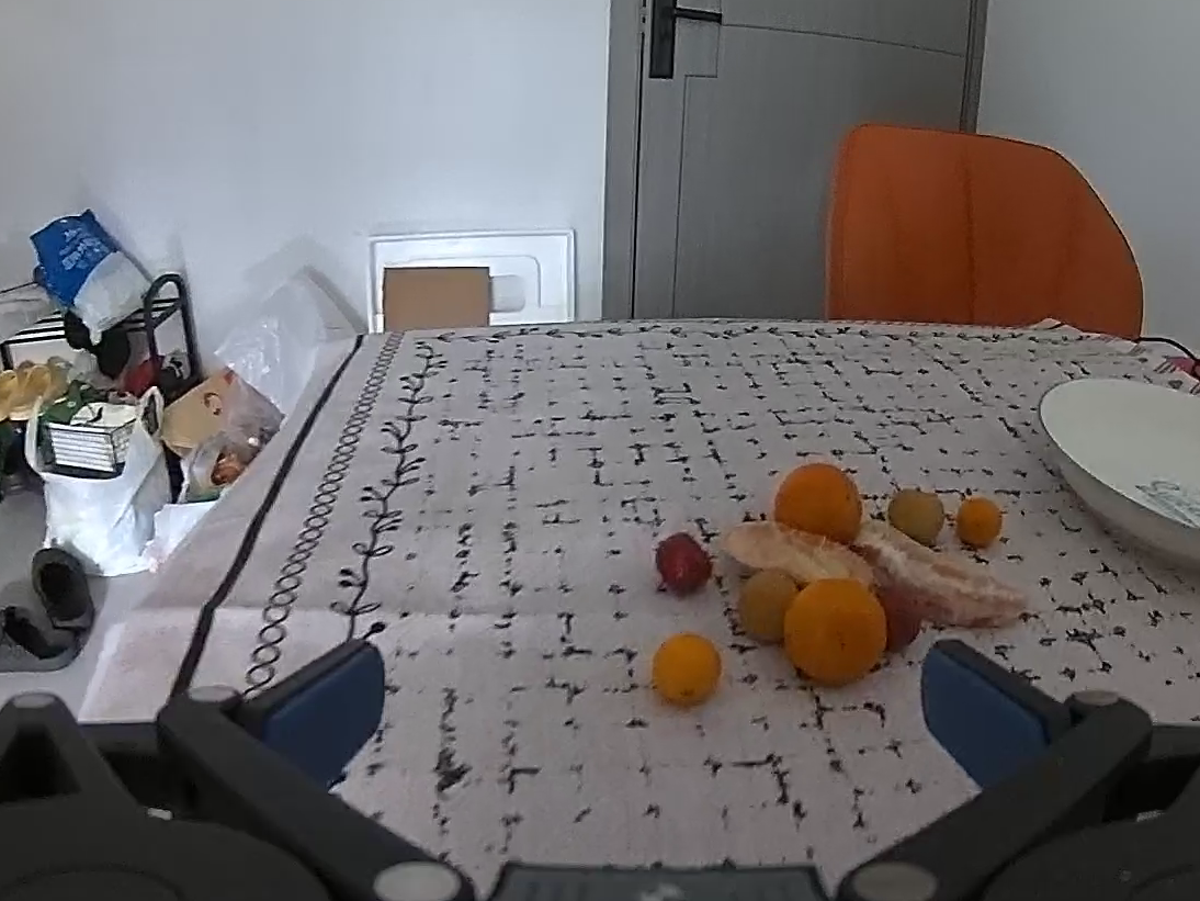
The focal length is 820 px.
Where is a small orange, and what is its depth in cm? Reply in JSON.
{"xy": [815, 499], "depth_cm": 36.1}
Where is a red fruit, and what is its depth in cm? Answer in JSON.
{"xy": [680, 560], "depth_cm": 34.0}
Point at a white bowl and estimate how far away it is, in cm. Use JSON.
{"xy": [1192, 480], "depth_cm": 44.3}
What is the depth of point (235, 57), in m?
1.49
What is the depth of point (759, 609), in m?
0.32
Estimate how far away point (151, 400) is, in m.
1.48
